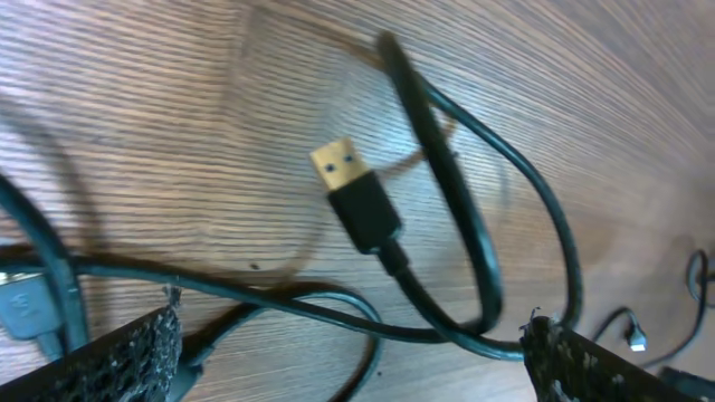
Q: Need depth of the plug located at x=339, y=165 from the camera.
A: 9.8 centimeters
Q: Find the depth of the spot at x=352, y=172.
A: 9.8 centimeters
Q: What's the camera depth reading for the spot at x=48, y=319?
A: 10.6 centimeters
